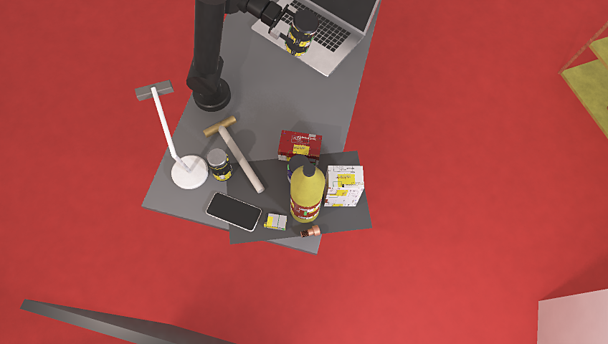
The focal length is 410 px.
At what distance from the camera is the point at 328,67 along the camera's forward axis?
1444 millimetres

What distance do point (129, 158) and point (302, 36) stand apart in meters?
1.511

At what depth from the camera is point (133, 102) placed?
7.578 feet

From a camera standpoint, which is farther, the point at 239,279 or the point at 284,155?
the point at 239,279

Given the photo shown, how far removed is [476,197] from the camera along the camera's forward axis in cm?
214.9

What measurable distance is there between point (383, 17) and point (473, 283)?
1691mm

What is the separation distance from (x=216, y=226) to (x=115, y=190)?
1.127 meters

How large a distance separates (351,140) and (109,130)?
4.384ft

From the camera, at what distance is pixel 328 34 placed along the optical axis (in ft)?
4.932

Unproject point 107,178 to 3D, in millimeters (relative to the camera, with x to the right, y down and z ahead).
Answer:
(-1028, 36, 2125)

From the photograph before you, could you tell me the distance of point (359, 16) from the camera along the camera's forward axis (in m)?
1.476

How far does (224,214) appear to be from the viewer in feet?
4.016

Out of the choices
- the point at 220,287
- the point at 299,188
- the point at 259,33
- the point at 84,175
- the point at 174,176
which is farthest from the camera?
the point at 84,175

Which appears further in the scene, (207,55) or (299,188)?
(207,55)

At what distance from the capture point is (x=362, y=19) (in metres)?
1.475

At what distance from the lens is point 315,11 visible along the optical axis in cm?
154.2

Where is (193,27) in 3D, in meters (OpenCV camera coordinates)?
(-0.690, -0.900, 2.535)
